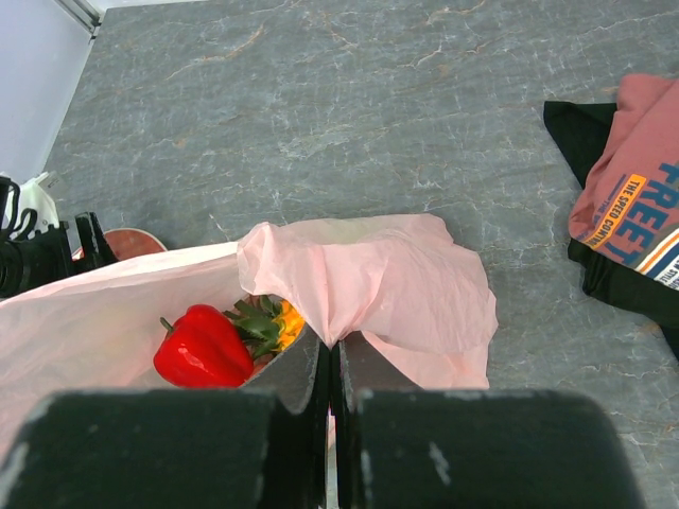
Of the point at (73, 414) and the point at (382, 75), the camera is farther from the point at (382, 75).
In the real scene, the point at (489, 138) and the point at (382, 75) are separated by 17 cm, point to point.
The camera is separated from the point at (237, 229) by 55 cm.
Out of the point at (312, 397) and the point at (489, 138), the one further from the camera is the point at (489, 138).
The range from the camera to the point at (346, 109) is 55 cm.
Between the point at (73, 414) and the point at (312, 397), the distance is 4 cm.
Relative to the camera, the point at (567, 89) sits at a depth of 48 cm.
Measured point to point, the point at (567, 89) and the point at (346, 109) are 27 cm apart.
